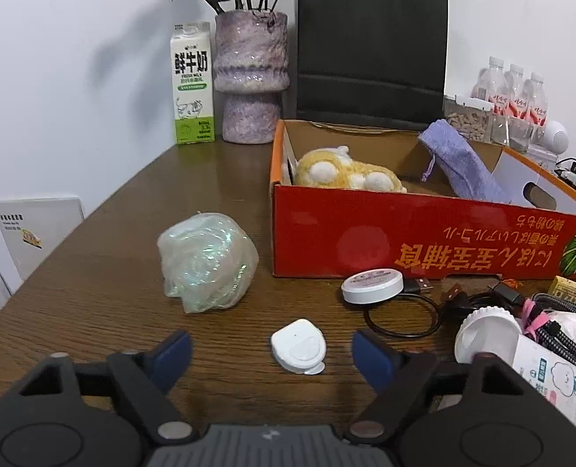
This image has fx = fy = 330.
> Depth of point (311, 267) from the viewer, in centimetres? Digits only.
22.8
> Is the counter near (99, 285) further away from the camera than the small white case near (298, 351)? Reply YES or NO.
YES.
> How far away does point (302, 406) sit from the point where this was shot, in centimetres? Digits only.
14.6
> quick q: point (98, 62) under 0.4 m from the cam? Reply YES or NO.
NO.
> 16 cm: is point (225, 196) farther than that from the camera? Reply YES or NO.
YES.
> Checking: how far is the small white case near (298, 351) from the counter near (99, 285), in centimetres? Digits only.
16.2
